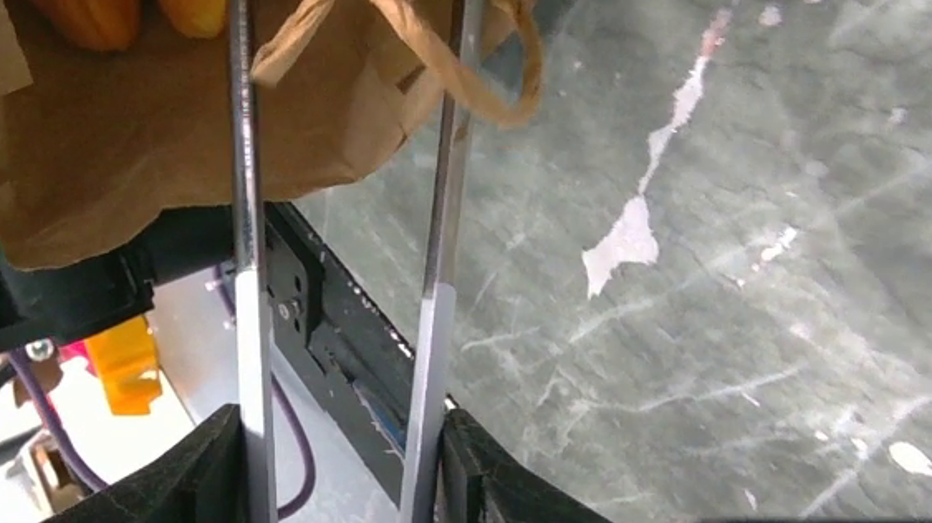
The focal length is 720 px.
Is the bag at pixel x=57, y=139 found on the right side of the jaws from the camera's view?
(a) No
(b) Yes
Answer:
a
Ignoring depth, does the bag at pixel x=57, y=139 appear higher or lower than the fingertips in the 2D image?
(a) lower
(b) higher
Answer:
b
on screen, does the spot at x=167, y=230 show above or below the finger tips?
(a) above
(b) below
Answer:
a
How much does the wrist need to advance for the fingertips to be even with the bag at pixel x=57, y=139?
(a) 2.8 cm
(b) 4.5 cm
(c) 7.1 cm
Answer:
c
